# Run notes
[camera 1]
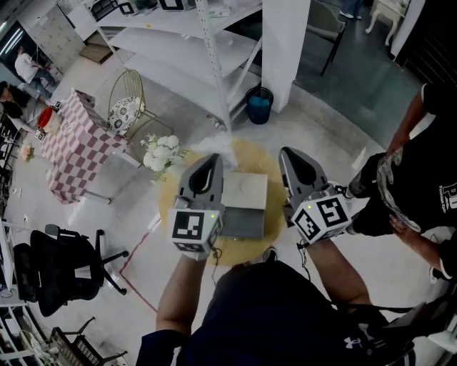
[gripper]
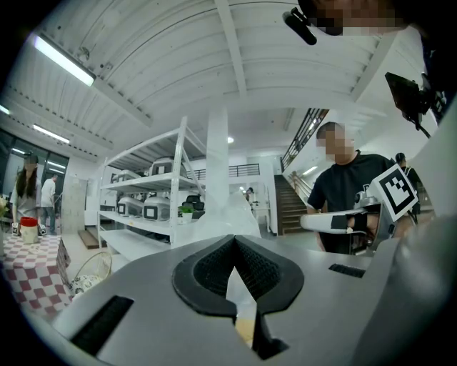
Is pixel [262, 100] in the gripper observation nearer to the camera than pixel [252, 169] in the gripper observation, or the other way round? Pixel [262, 100] in the gripper observation
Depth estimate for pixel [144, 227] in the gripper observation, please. 74 cm
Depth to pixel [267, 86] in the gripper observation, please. 130 cm
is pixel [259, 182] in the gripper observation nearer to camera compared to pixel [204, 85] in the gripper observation No
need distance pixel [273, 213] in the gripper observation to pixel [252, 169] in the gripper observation 453 cm
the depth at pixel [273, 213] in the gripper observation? 293 cm
